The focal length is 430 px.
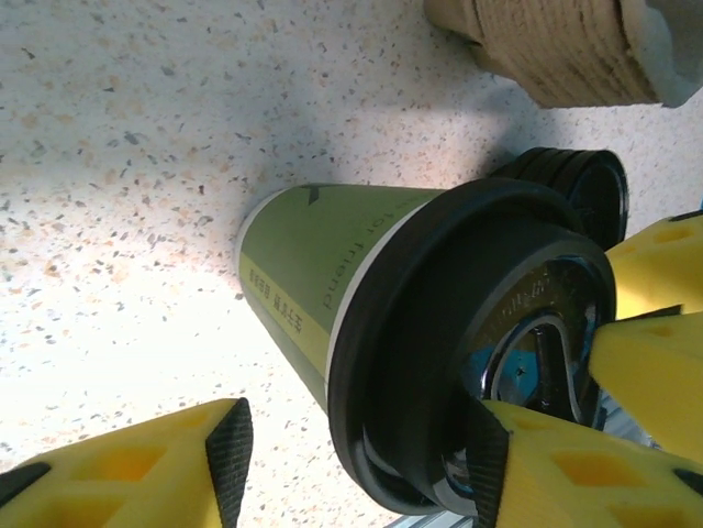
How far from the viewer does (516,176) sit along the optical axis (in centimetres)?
22.9

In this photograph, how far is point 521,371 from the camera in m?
0.10

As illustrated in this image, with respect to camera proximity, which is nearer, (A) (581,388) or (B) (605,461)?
(B) (605,461)

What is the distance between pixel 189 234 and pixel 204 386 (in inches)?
2.68

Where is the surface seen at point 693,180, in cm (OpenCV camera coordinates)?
(36.4, -8.8, 45.0)

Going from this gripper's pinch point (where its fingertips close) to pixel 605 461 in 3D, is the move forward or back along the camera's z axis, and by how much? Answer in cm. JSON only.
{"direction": "back", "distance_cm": 2.7}

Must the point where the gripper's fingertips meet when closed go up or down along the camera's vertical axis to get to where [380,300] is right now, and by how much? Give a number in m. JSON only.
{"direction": "up", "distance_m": 0.027}

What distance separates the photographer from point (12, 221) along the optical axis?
133 millimetres

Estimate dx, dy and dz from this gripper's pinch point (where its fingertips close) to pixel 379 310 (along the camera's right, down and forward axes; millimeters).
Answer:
(4, -25, -10)

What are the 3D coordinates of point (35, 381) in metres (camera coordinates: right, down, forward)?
(-0.111, 0.041, 0.148)

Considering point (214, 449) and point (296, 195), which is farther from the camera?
point (296, 195)

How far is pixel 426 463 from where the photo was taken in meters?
0.08

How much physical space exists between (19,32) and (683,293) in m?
0.22

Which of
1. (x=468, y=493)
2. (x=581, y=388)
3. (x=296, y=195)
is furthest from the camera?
(x=296, y=195)

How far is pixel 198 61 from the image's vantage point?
0.15m

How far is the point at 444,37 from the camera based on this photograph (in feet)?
0.69

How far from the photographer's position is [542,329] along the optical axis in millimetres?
103

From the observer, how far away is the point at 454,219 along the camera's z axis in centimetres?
8.8

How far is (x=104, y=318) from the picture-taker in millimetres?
156

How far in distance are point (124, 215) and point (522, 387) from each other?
5.51 inches

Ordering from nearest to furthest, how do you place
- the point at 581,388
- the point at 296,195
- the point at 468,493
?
the point at 468,493 → the point at 581,388 → the point at 296,195

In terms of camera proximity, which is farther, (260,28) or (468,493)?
(260,28)

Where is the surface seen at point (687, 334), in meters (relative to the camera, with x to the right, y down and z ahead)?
(0.075, 0.016, 0.094)

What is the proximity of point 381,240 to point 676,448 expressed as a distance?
0.08m

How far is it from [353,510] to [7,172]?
25.3 cm

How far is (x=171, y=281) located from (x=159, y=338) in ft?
0.08

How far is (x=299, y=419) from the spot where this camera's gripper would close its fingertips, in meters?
0.14
